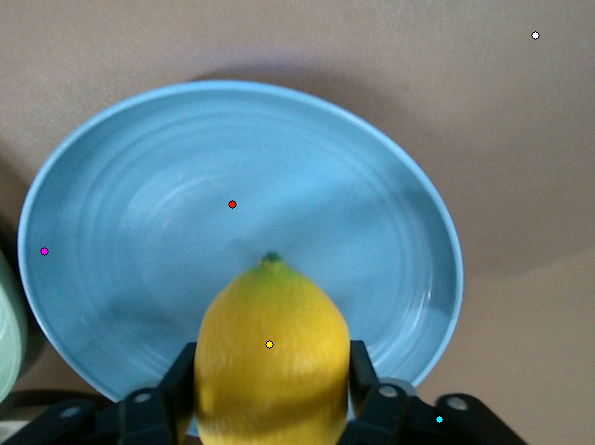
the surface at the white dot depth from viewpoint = 13.5 centimeters.
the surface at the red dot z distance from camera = 16.0 centimeters.
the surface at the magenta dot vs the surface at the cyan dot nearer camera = The surface at the cyan dot.
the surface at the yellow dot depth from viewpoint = 11.3 centimeters.
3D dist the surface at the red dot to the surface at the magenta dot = 8.7 centimeters.
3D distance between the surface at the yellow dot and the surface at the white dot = 14.9 centimeters.
